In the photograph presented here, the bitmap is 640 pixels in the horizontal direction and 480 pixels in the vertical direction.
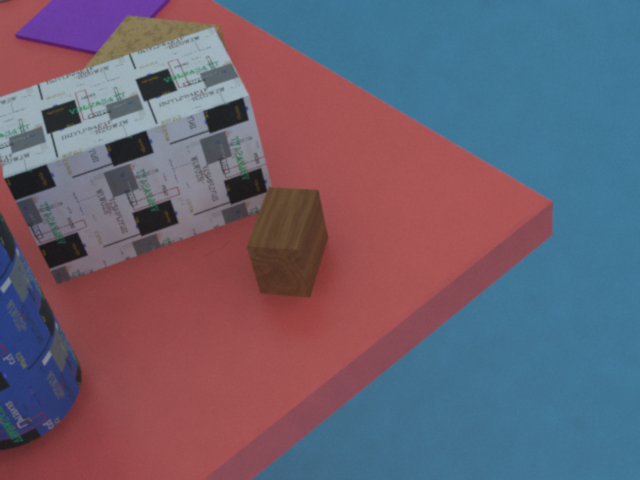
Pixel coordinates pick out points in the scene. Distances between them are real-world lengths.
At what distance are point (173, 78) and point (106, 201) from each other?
0.239 ft

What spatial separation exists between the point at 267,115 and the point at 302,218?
0.138 m

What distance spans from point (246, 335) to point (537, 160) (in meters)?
1.029

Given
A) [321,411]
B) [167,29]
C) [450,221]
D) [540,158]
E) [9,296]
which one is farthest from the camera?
[540,158]

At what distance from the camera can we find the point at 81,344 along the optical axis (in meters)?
0.527

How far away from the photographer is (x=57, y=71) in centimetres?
70.0

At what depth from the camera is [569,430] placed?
45.69 inches

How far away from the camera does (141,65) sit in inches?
21.63

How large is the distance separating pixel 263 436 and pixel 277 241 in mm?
95

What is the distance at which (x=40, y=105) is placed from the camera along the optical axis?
53.8 cm

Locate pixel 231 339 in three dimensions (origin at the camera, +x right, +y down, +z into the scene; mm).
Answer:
(-44, 50, 514)

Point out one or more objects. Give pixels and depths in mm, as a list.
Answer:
- block (288, 242): 505 mm

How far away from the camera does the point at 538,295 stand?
1.301m

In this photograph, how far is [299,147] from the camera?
1.994 feet

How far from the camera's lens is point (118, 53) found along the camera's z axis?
0.665 meters

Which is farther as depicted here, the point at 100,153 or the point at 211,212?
the point at 211,212

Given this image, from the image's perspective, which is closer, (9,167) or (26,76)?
(9,167)

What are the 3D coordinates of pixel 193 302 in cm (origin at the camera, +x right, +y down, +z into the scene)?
(-6.6, 3.2, 53.5)
